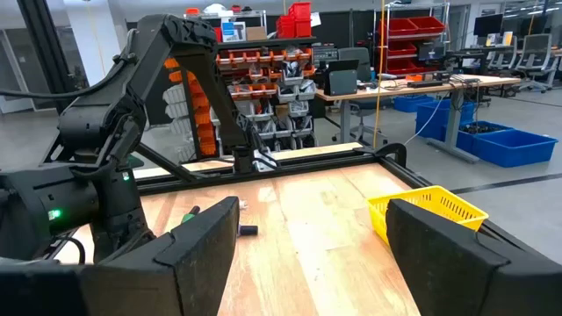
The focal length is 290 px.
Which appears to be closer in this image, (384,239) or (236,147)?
(384,239)

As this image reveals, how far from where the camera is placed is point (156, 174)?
0.79 m

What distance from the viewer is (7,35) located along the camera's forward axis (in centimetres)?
452.6

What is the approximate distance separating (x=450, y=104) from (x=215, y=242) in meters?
3.48

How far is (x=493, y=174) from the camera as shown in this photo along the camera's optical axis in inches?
97.39

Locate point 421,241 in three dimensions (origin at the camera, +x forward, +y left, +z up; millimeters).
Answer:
(81, -40, -24)

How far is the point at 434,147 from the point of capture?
315.6 centimetres

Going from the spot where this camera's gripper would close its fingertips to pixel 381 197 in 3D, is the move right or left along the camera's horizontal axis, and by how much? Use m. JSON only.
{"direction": "right", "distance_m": 0.163}

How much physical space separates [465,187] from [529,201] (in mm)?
402

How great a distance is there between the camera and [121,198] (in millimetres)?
309

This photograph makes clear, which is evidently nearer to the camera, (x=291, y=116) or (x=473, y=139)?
(x=291, y=116)

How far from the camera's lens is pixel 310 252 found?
463mm

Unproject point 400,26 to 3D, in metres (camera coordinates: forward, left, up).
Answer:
(4.568, -1.926, 2.154)

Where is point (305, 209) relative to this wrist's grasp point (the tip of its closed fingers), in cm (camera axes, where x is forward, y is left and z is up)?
(47.6, -3.6, -8.6)

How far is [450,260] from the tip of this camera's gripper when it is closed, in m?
0.05

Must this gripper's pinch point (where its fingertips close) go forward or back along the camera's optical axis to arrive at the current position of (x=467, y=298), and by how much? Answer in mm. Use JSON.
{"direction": "back", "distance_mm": 45}

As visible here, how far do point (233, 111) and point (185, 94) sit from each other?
2081 millimetres

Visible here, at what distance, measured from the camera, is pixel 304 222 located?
1.780ft

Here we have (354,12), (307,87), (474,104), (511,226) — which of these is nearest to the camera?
(511,226)

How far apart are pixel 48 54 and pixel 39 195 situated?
0.47m

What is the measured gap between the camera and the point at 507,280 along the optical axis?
0.05 meters

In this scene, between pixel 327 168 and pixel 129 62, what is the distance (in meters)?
0.54

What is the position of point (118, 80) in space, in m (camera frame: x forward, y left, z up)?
(0.334, 0.196, 0.094)

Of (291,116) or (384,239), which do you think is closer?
(384,239)

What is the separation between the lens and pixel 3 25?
14.674 feet

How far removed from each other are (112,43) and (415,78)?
4.70 metres

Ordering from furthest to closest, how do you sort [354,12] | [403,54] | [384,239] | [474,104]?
[354,12], [403,54], [474,104], [384,239]
